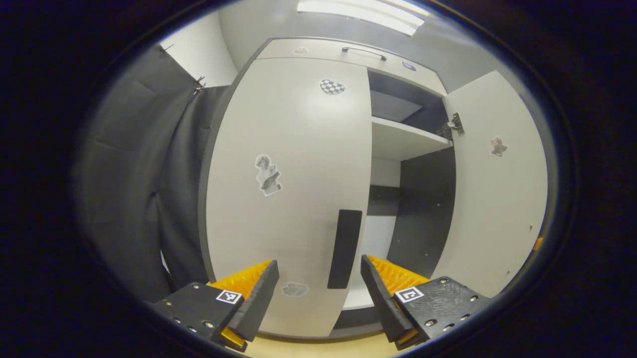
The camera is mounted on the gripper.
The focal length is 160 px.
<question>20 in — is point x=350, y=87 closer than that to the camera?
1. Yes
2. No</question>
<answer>1</answer>
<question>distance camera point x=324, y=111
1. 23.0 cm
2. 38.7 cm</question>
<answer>1</answer>
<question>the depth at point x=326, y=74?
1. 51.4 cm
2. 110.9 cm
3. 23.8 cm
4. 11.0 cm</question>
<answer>3</answer>
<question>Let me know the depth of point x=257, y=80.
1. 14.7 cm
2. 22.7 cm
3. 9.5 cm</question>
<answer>2</answer>
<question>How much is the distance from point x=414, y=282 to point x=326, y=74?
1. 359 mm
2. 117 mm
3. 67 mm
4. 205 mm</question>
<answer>1</answer>
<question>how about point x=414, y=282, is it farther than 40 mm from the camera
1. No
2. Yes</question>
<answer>2</answer>
